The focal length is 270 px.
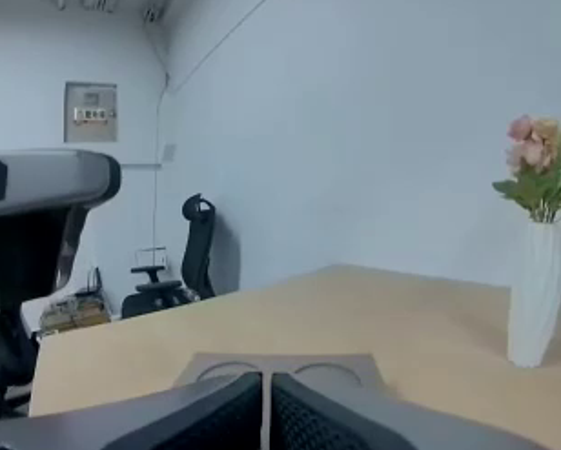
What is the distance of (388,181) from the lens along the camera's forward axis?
3.025 ft

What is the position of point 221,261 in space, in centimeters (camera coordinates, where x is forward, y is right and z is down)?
(192.2, -42.7, 26.1)

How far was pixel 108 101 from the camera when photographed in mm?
2167

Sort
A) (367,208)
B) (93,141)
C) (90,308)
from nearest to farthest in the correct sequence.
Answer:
(367,208)
(90,308)
(93,141)

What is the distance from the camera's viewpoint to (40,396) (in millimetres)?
273

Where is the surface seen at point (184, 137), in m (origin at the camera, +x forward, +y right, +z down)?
(2.193, -0.803, -0.750)

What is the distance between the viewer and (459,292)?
25.48 inches

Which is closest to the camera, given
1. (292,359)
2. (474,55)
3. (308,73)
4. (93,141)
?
(292,359)

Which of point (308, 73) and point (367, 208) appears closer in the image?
point (367, 208)

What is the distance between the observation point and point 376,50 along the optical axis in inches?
35.02

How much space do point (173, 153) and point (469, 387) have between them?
2604 mm

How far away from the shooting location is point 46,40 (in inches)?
66.73

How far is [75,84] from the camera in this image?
194.6 cm

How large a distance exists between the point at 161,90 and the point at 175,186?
103.8 centimetres

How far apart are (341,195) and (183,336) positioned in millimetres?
810

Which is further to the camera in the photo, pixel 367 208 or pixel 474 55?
pixel 367 208

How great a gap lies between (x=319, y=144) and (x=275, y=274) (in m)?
0.717

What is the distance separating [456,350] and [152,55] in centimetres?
320.1

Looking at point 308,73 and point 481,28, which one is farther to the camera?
point 308,73

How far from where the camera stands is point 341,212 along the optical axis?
1094 millimetres

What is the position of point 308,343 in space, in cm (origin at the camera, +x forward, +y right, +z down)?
(45.7, 5.2, 21.0)

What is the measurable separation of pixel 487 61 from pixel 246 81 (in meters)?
1.226

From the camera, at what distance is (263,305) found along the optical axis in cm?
66.6
